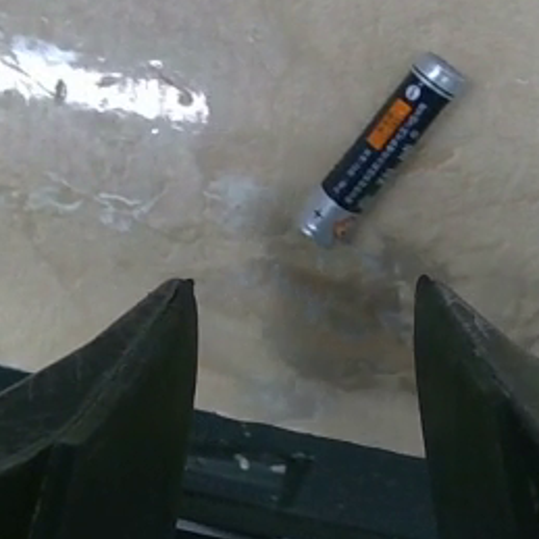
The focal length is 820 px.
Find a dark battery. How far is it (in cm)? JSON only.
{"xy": [431, 84], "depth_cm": 15.0}
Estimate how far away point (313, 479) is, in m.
0.19
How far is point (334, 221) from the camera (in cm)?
16.5
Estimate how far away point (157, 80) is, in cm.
16.6
